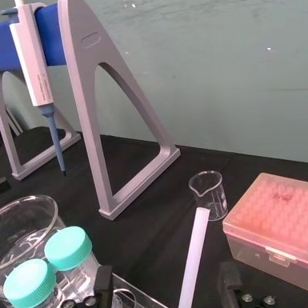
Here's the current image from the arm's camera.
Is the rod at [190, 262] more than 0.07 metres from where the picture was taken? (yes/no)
yes
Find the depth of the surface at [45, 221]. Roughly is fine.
roughly 0.32 metres
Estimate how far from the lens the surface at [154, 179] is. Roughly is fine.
roughly 0.48 metres
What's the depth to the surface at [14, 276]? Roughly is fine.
roughly 0.22 metres
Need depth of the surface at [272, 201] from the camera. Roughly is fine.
roughly 0.30 metres
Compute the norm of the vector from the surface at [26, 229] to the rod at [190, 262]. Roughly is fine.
roughly 0.23 metres
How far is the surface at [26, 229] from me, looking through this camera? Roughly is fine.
roughly 0.33 metres
